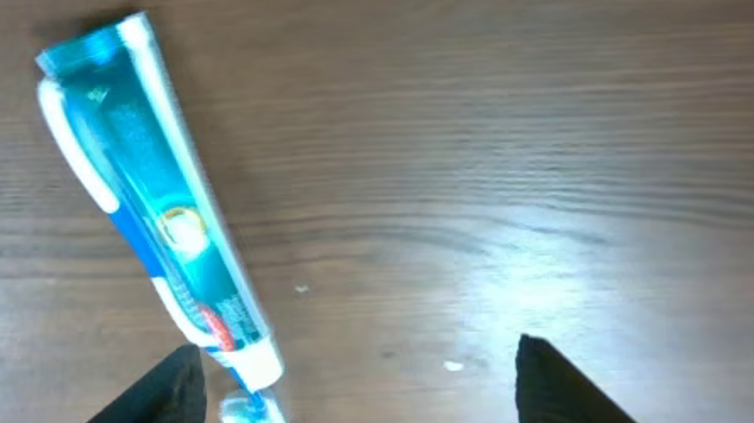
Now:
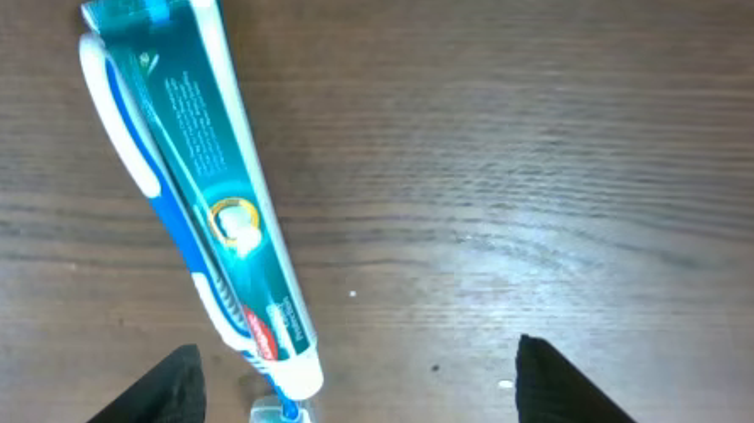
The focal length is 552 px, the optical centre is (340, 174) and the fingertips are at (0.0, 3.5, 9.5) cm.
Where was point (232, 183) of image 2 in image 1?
[176, 195]
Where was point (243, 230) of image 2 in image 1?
[189, 235]
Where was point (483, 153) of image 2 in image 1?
[400, 154]
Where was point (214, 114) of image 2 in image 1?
[155, 137]
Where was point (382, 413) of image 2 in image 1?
[345, 401]
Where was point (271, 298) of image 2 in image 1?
[222, 295]
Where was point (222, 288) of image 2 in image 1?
[183, 290]
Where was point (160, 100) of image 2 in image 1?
[109, 129]
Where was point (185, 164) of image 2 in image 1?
[134, 182]
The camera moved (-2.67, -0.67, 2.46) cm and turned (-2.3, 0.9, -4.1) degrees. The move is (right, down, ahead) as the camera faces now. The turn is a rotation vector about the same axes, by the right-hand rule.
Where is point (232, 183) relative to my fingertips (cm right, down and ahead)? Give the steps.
Same point in image 1: (176, 195)
Lens distortion: small
Corrected for the turn = (176, 195) rotated by (2.3, -0.9, 4.1) degrees = (166, 161)
Parallax in x = 166 − 232 = -66 px
Pixels from centre = 166 − 340 = -174 px
Depth = (focal length × move right − pixels from centre × move ahead) / parallax = (552 × (-2.67) − (-174) × 2.46) / (-66) = (-1473.84 − (-428.04)) / (-66) = -1045.8 / (-66) = 15.8 cm
Right of the camera = (x − centre x) × depth / focal length = (232 − 340) × 15.8 / 552 = -3.1 cm
Down from the camera = (y − centre y) × depth / focal length = (183 − 174) × 15.8 / 552 = 0.3 cm
From the fingertips = (right, down, depth) − fingertips = (-3.1, 0.3, 15.8) − (0.0, 3.5, 9.5) = (-3.1, -3.2, 6.3) cm
If I closed now, would that point be between the fingertips? no
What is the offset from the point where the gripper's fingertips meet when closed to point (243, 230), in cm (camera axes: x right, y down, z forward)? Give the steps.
Same point in image 1: (189, 235)
Lens distortion: small
Corrected for the turn = (189, 235) rotated by (2.3, -0.9, 4.1) degrees = (177, 202)
Parallax in x = 177 − 243 = -66 px
Pixels from centre = 177 − 340 = -163 px
Depth = (focal length × move right − pixels from centre × move ahead) / parallax = (552 × (-2.67) − (-163) × 2.46) / (-66) = (-1473.84 − (-400.98)) / (-66) = -1072.86 / (-66) = 16.3 cm
Right of the camera = (x − centre x) × depth / focal length = (243 − 340) × 16.3 / 552 = -2.9 cm
Down from the camera = (y − centre y) × depth / focal length = (230 − 174) × 16.3 / 552 = 1.7 cm
From the fingertips = (right, down, depth) − fingertips = (-2.9, 1.7, 16.3) − (0.0, 3.5, 9.5) = (-2.9, -1.8, 6.8) cm
If I closed now, would that point be between the fingertips? no
